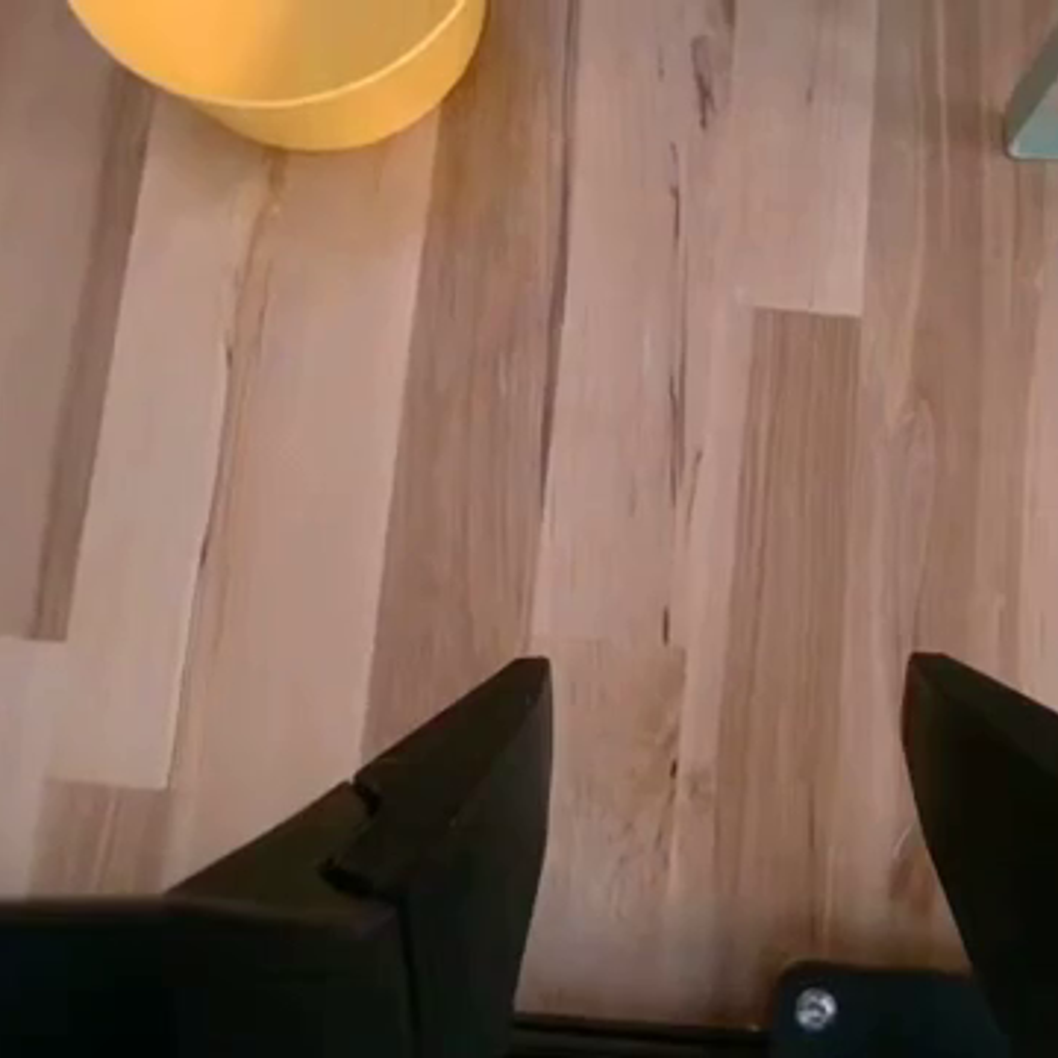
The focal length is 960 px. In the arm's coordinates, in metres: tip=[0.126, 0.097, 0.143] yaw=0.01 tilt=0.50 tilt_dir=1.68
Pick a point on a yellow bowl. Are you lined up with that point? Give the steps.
Yellow bowl: pixel (289, 63)
Where the gripper would land: (716, 676)
Error right in the image ≈ -0.129 m
Error up in the image ≈ 0.184 m
Image right, in the arm's axes = (cos(yaw), sin(yaw)) = (cos(0.01), sin(0.01)) = (1.000, 0.010)
Image up, in the arm's axes = (-sin(yaw), cos(yaw)) = (-0.010, 1.000)
Move = error right × image right + error up × image up = -0.129 × (1.000, 0.010) + 0.184 × (-0.010, 1.000) = (-0.131, 0.183) m
Goal = tip + move = (0.126, 0.097) + (-0.131, 0.183) = (-0.005, 0.280) m
Distance to move = √((-0.131)² + 0.183²) = 0.225 m
Lined up (within 0.02 m)? 0.225 ≥ 0.02, so no
